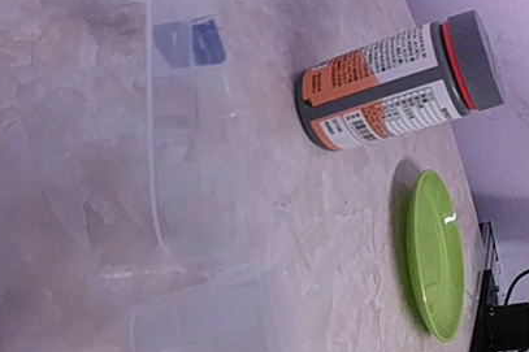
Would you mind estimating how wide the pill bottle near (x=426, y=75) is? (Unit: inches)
Around 2.0 in
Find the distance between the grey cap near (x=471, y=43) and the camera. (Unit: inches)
Around 7.5 in
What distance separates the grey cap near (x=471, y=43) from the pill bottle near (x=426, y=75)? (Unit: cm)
Around 2.7 cm
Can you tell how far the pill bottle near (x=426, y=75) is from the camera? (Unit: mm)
Around 206 mm
